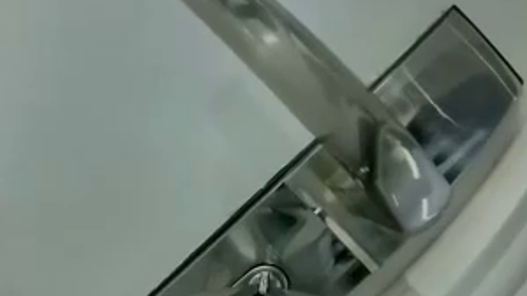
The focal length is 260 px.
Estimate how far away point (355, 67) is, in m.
0.14
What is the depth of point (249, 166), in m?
0.14
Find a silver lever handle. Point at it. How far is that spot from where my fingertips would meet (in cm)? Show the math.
Where the fingertips would meet: pixel (249, 284), depth ≈ 10.7 cm
Silver lever handle: pixel (341, 111), depth ≈ 7.2 cm
Forward = object depth − fingertip depth = 7.2 − 10.7 = -3.5 cm
Right of the fingertips ≈ 2.8 cm
Down from the fingertips ≈ -6.6 cm
Distance = √(forward² + right² + down²) = √((-3.5)² + 2.8² + (-6.6)²) = 8.0 cm
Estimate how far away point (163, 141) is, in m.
0.14
